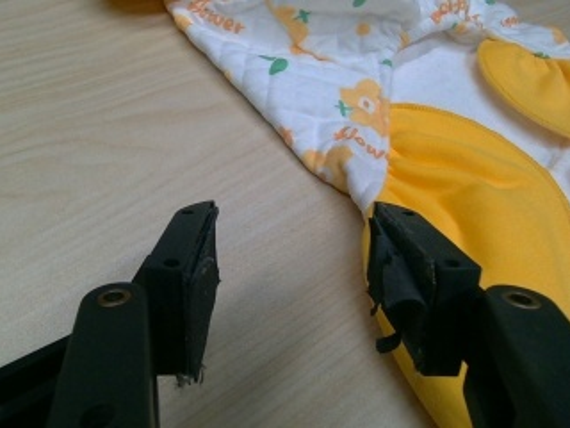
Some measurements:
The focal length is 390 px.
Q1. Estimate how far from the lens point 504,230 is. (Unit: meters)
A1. 0.140 meters from the camera.

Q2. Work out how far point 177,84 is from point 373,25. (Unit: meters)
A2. That's roughly 0.101 meters.

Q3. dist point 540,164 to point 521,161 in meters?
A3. Somewhere around 0.020 meters.

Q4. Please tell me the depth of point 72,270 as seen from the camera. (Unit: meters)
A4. Roughly 0.119 meters.

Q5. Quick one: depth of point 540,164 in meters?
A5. That's 0.183 meters.

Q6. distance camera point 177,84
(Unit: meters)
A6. That's 0.170 meters.

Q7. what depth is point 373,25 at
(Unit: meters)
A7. It's roughly 0.193 meters from the lens.

